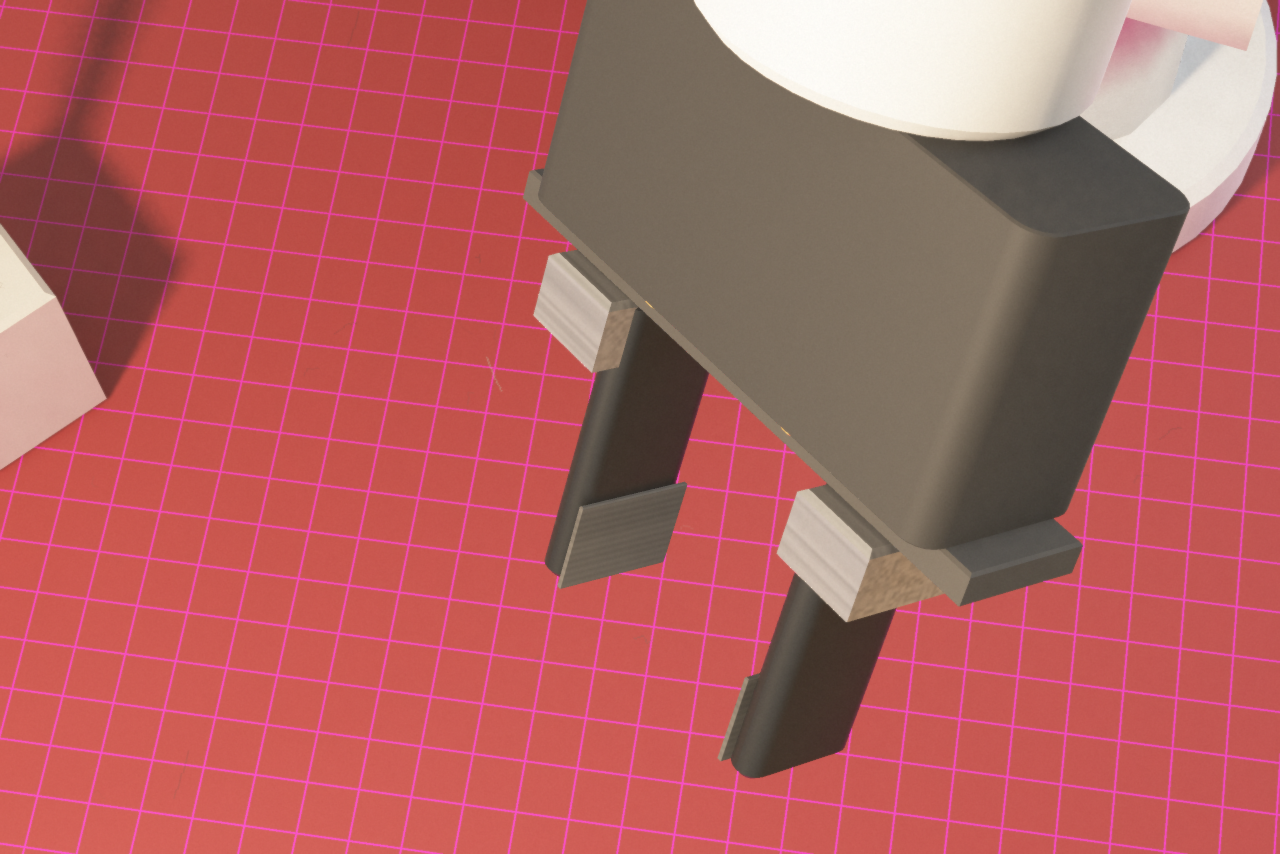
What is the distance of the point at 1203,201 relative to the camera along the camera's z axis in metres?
0.815

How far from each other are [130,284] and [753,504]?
0.206 metres

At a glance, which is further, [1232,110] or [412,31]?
[412,31]

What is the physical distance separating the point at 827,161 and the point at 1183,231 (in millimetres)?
474

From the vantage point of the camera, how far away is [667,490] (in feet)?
1.485

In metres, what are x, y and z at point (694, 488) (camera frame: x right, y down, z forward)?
(0.016, 0.018, 0.812)

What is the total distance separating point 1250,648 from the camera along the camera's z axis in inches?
30.98

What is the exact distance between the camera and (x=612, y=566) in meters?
0.456

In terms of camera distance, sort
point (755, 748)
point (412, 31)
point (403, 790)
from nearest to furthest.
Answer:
point (755, 748), point (403, 790), point (412, 31)

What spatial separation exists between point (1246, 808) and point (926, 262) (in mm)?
446

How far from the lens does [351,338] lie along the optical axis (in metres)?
0.836

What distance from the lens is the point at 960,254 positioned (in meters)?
0.356

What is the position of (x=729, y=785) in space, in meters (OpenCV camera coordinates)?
(0.025, 0.102, 0.775)

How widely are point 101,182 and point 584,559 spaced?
452 millimetres

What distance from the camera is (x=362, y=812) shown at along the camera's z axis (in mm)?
775

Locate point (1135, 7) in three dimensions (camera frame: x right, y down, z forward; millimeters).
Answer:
(130, -110, 715)

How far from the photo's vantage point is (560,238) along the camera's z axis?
84.8cm

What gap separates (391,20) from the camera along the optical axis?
0.883m

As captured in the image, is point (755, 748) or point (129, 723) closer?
point (755, 748)

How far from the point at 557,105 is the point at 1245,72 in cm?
21.4

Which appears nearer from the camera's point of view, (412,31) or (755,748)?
(755,748)

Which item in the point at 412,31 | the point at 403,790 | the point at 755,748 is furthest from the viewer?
the point at 412,31

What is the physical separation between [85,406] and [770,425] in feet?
1.517
